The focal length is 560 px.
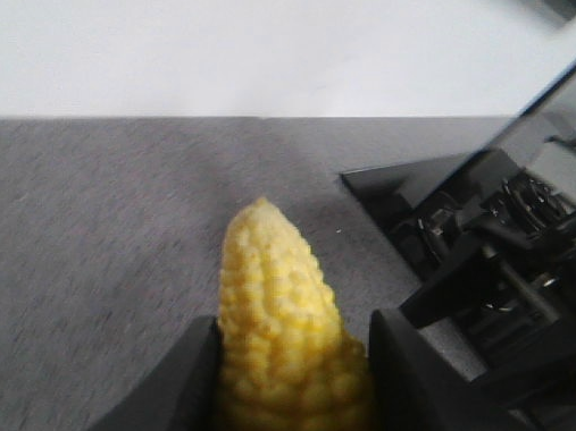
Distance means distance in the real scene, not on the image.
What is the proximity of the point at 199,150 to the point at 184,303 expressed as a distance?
188 millimetres

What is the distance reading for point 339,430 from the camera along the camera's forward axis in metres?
0.095

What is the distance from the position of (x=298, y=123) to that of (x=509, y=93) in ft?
2.694

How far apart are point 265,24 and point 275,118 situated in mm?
181

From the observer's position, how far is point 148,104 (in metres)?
0.526

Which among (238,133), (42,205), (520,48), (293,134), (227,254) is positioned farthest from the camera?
(520,48)

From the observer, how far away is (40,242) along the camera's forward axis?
380 mm

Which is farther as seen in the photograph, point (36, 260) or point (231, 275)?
point (36, 260)

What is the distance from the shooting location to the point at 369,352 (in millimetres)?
96

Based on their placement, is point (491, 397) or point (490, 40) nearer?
point (491, 397)

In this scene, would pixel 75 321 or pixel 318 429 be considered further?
pixel 75 321

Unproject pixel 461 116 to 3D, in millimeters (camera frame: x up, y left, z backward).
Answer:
(221, -384, -1240)

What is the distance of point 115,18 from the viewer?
408mm

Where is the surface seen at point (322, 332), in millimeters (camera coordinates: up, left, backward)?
(-22, -6, -104)

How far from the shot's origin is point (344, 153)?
0.755 meters

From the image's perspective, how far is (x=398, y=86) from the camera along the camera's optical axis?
0.864 m

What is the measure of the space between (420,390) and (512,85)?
1359 mm

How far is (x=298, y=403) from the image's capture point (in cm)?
9.6

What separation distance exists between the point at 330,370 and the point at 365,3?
1.868ft

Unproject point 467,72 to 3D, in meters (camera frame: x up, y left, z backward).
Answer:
(0.260, -0.323, -1.010)

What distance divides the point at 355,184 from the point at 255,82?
192 mm

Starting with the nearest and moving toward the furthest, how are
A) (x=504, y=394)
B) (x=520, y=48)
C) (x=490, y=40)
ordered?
(x=504, y=394), (x=490, y=40), (x=520, y=48)

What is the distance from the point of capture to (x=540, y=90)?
4.958ft
